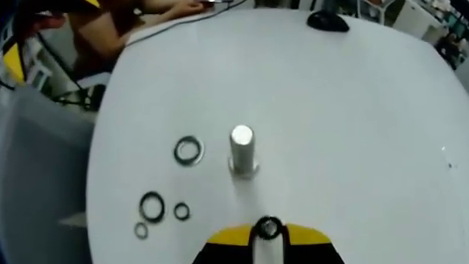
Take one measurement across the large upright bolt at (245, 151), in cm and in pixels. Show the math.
Actual span: about 1.9 cm
Opposite edges: (230, 151), (254, 151)
Apparent span = 254 - 230 = 24 px
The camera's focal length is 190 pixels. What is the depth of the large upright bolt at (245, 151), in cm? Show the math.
Depth = focal length * actual span / apparent span = 190 * 1.9 / 24 = 15.0 cm
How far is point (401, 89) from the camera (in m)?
0.288
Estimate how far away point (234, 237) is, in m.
0.086
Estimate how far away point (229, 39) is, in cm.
30.0
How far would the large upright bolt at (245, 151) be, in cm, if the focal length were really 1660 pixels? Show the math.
Depth = focal length * actual span / apparent span = 1660 * 1.9 / 24 = 131.4 cm
